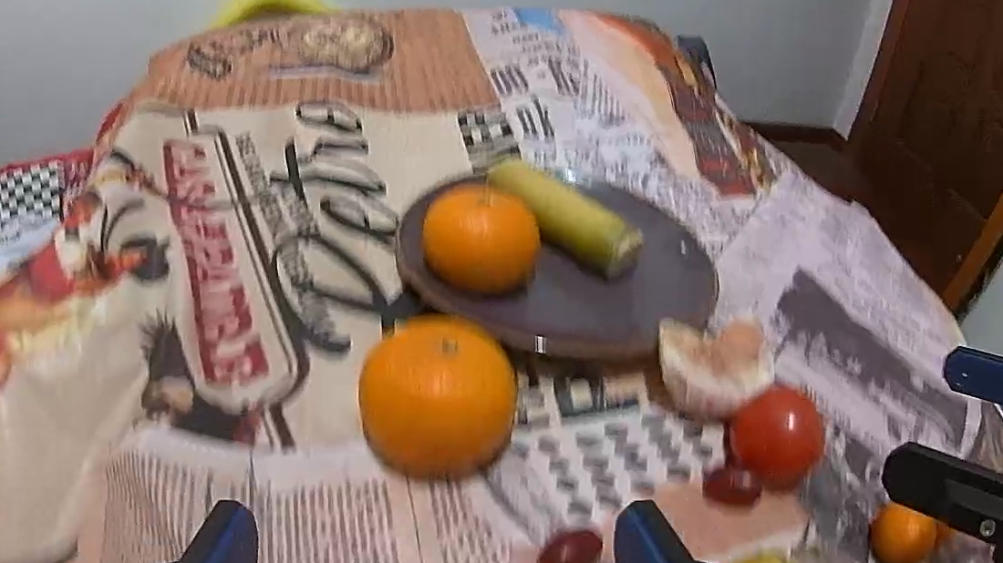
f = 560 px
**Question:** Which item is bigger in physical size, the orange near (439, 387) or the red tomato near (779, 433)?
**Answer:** The orange

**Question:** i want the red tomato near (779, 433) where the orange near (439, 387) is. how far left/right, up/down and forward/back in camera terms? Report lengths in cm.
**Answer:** Left 15.0 centimeters / up 2.2 centimeters / forward 0.3 centimeters

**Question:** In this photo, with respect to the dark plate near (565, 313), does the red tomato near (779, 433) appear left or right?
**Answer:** Right

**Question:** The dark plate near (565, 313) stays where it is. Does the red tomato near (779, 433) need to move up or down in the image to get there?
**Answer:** Up

